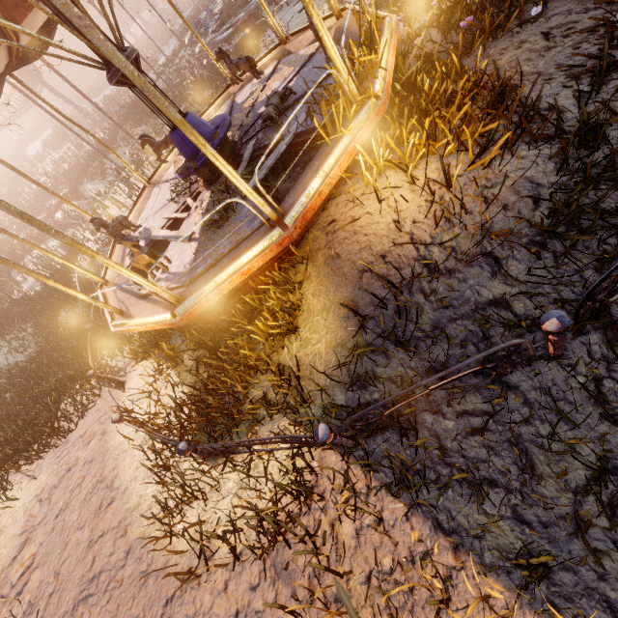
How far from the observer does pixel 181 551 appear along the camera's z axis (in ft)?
11.3

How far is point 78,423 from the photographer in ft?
21.9

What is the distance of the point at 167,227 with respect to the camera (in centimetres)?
689

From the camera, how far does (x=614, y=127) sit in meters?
2.89

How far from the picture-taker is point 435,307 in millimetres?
3016

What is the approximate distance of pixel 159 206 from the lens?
7.83m

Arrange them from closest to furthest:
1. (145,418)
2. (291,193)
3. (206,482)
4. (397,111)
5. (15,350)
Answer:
(206,482) < (291,193) < (397,111) < (145,418) < (15,350)

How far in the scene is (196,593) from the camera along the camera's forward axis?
315cm

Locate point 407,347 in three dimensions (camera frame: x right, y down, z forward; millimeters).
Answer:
(879, 342, 2771)

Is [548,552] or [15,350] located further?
[15,350]

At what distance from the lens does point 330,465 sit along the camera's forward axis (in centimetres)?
326

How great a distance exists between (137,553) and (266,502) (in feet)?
5.87

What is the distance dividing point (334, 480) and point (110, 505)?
137 inches

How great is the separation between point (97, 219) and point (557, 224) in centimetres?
795

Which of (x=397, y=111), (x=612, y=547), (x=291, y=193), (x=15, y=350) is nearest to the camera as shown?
(x=612, y=547)

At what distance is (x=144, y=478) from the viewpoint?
4.45 metres

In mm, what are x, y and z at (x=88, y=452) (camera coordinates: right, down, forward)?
(-3908, 2540, 5473)

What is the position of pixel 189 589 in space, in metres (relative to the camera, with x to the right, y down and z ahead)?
(-1.20, 2.82, 3.11)

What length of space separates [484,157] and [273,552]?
4639mm

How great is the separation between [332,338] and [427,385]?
1.24 m

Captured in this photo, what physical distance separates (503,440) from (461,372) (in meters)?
0.63

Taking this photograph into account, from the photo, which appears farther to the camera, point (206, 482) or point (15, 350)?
point (15, 350)

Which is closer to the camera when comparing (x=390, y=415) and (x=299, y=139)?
(x=390, y=415)
